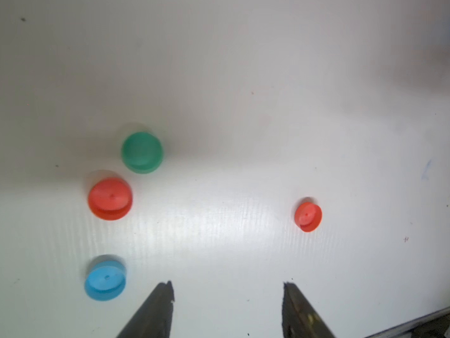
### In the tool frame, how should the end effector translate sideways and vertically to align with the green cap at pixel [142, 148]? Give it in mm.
left: 57 millimetres, then up: 37 millimetres

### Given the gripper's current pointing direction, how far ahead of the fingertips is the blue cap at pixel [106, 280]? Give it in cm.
4.3 centimetres

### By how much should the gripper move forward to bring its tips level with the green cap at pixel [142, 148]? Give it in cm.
7.4 centimetres

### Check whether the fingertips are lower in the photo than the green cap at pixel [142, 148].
yes

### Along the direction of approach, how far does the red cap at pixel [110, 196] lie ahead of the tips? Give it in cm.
5.9 centimetres

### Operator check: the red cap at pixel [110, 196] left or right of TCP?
left

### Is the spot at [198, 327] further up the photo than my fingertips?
no

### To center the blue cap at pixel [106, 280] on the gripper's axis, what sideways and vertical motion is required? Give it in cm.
left: 8.8 centimetres, then down: 4.7 centimetres

